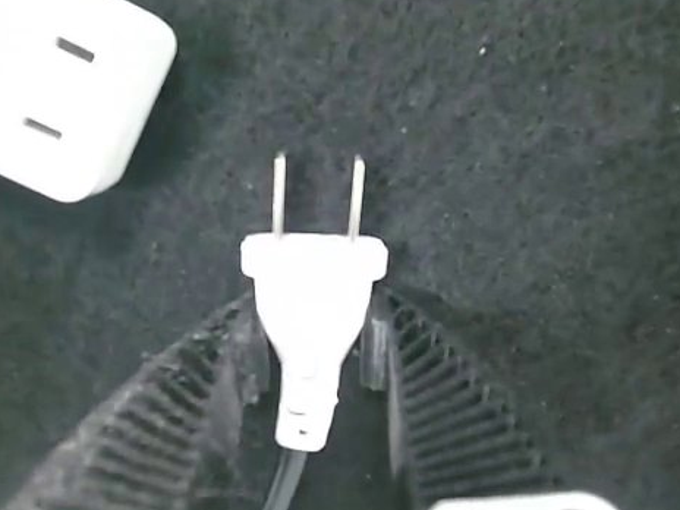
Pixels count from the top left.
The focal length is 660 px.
[request] what is distance of the outlet socket near 2,41 to the camera
Tell me briefly.
[reply] Looks like 9.0cm.
[request] If I'm looking through this camera, how far away is the plug near 311,282? Tell me briefly.
[reply] Close to 11.1cm.
[request] which is deeper pixel 626,469 or pixel 156,478
Tell me briefly.
[reply] The more distant is pixel 626,469.
[request] Distance of pixel 654,372 from the lens? Tell me briefly.
[reply] I'd say 12.7cm.
[request] I need the actual distance from pixel 380,194 to the outlet socket near 2,41, not the on-screen one. Tell me briefly.
[reply] About 6.2cm.
[request] Check whether pixel 532,477 lies at a greater depth than pixel 309,159.
[reply] no
[request] Does the gap between the lens and pixel 164,66 exceed 20cm?
[reply] no
[request] What distance separates pixel 380,194 from the camera? Tell me briefly.
[reply] Pixel 380,194 sits about 11.6cm away.
